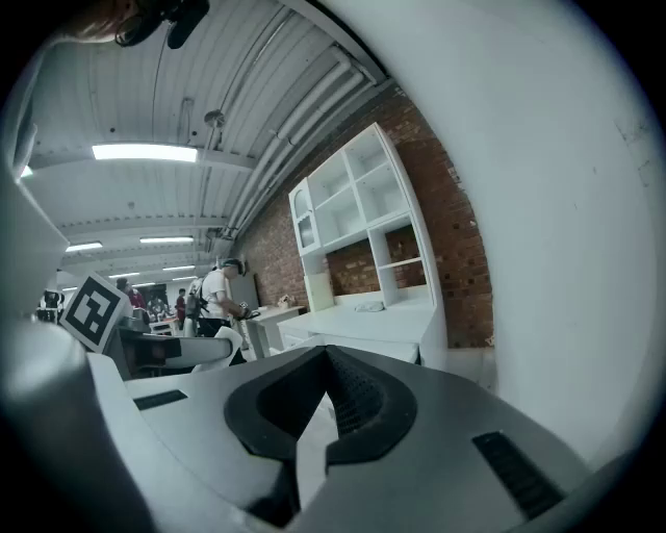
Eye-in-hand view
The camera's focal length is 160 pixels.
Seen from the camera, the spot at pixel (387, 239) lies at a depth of 1134 mm.
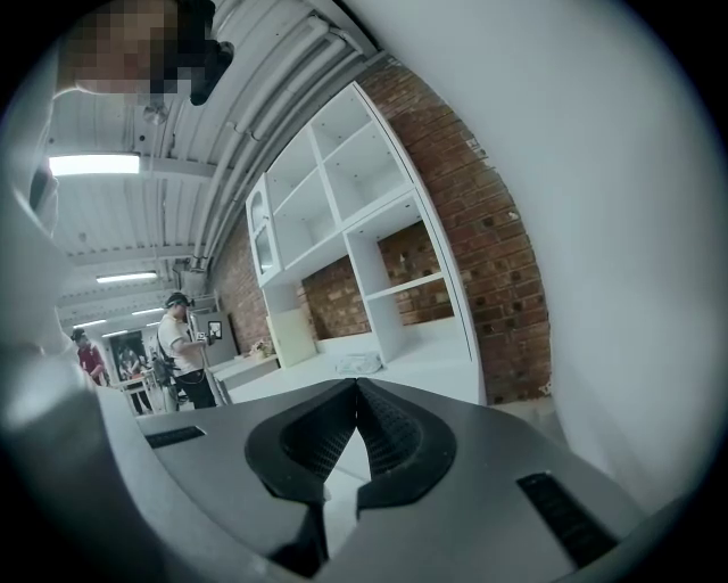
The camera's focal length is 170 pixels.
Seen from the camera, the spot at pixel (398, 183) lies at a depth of 665 mm.
